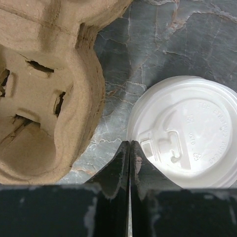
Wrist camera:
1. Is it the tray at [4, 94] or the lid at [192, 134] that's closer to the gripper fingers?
The lid.
